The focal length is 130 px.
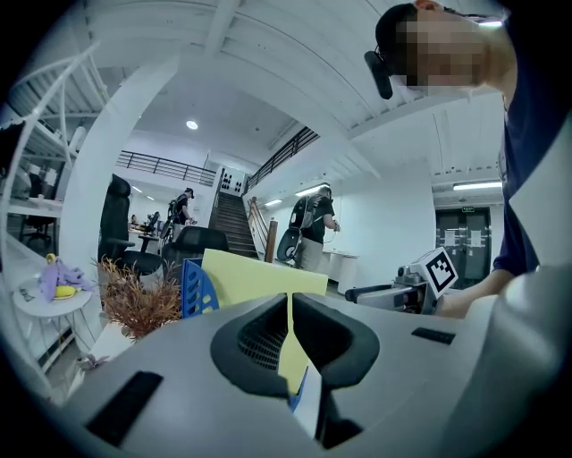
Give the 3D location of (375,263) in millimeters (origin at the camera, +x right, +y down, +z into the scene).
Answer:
(1684, 664, 2239)

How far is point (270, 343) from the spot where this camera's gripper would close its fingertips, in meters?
0.047

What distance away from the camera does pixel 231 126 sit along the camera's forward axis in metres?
4.633

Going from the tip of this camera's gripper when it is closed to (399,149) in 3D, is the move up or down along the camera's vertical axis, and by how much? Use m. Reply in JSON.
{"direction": "up", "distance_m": 1.335}

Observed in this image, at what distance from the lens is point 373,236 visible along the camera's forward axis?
2.347 metres

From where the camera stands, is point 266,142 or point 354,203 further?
point 266,142

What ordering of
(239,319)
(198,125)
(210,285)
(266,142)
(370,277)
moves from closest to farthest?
(239,319) → (210,285) → (370,277) → (198,125) → (266,142)

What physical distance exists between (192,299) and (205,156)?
7547 millimetres

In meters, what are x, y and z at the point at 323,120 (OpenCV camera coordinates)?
(0.455, -1.351, 1.392)

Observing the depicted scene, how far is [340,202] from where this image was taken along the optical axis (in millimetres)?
3090

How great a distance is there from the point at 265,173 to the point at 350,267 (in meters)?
3.971

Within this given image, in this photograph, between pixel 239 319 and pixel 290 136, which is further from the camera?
pixel 290 136

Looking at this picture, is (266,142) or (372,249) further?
(266,142)

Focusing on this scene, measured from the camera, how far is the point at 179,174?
4.659 metres

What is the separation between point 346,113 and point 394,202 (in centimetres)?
171.1

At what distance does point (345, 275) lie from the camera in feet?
8.105

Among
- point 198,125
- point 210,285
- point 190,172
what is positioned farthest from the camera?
point 190,172

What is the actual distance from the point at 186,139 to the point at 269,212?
5.292 m

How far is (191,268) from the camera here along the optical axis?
206mm

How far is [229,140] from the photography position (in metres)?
5.440

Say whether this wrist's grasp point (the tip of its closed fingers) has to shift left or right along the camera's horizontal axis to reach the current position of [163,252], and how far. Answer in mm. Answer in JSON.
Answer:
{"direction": "left", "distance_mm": 797}

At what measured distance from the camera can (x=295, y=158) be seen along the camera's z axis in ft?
9.119

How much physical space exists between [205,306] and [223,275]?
6.1 centimetres

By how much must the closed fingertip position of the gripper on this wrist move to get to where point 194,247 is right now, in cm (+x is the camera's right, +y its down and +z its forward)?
(-60.6, 7.0, 66.4)

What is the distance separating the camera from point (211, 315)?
0.070 metres

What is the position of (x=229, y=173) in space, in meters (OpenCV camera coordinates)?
(-3.314, -3.200, 7.153)

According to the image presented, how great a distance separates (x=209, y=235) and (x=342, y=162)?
8.749 ft
